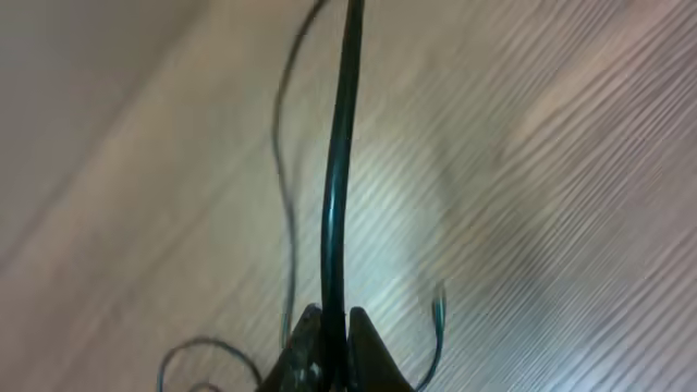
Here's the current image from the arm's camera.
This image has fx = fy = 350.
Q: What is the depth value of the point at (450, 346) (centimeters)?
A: about 32.8 centimetres
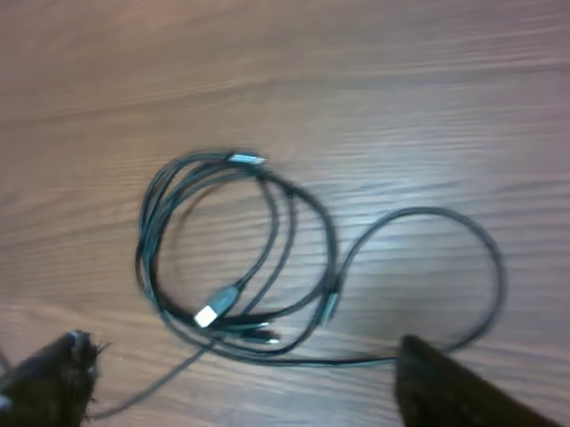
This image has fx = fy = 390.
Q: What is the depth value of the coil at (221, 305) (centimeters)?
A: about 33.1 centimetres
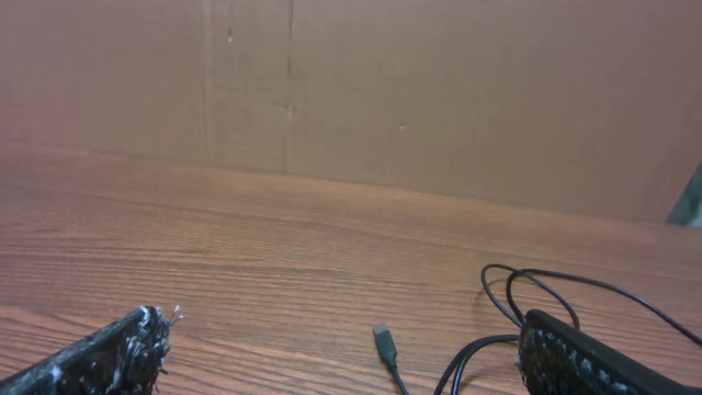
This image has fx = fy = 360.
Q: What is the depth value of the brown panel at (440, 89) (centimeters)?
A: about 55.8 centimetres
